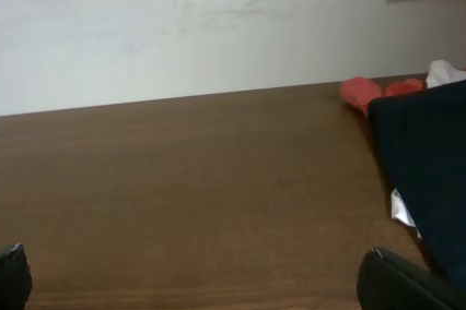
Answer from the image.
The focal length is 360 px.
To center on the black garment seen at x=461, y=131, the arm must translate right.
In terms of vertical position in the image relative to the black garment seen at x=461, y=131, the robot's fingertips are further down.
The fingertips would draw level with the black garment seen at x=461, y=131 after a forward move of 28.5 cm.
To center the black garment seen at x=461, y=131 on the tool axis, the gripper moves 29.3 cm to the right and 8.8 cm down.
